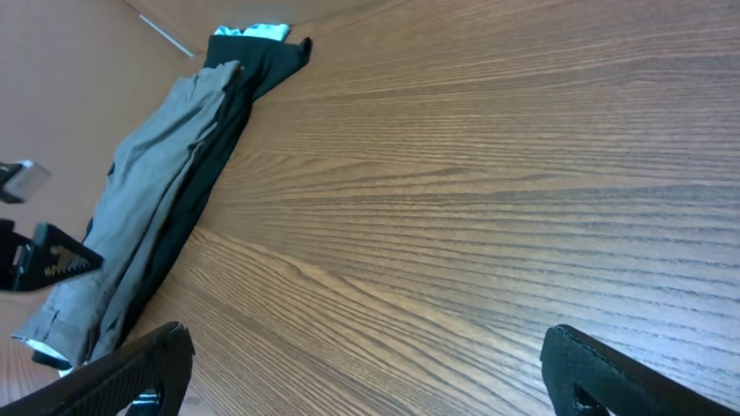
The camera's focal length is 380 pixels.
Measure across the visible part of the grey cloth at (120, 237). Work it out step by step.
Real span ≈ 48.7 cm
Endpoints: (57, 353), (215, 68)
Apparent span = √((215 − 57)² + (353 − 68)²) = 326 px
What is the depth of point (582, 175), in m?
0.27
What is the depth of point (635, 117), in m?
0.26
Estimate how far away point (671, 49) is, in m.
0.27
